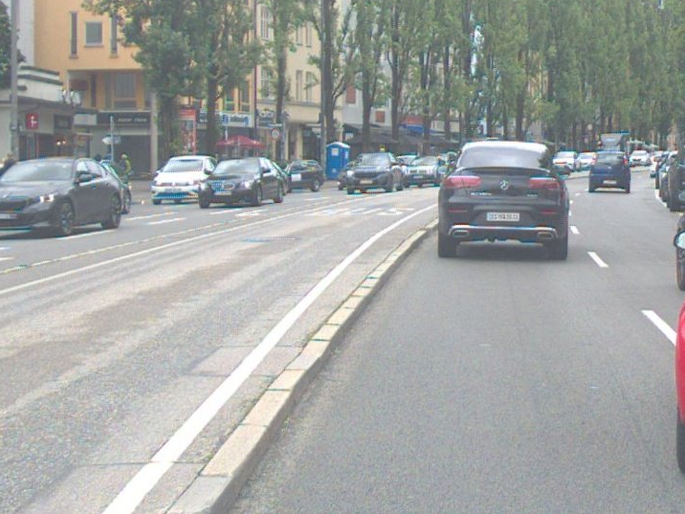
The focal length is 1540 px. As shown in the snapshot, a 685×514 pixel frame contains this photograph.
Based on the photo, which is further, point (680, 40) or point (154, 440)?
point (680, 40)

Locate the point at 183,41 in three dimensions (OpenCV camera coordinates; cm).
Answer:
(-728, -946, 7213)

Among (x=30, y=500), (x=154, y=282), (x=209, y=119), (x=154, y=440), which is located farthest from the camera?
(x=209, y=119)

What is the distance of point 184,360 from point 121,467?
350cm

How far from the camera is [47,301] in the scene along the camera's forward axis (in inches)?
601

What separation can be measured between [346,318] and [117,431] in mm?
5111

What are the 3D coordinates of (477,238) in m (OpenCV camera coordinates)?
(1.85, -0.24, 21.14)

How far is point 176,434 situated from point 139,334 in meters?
4.38

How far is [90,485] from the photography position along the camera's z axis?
680 cm

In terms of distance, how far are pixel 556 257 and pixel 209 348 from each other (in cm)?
1114

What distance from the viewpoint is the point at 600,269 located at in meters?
20.4

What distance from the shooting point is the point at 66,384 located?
9.69 metres

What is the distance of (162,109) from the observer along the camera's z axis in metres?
75.2

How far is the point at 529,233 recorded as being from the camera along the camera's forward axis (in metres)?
20.9

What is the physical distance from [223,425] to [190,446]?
1.36 feet

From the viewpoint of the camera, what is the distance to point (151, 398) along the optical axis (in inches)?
356

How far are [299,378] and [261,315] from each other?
363 centimetres

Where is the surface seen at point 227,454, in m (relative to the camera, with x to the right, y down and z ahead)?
(-0.53, 0.88, 7.52)

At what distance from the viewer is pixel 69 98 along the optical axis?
81242 mm

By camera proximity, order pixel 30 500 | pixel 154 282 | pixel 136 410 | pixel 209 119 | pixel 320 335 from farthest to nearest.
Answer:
1. pixel 209 119
2. pixel 154 282
3. pixel 320 335
4. pixel 136 410
5. pixel 30 500

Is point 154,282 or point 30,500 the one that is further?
point 154,282

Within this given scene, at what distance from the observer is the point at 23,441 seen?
311 inches

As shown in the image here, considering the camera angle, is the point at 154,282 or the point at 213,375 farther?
the point at 154,282
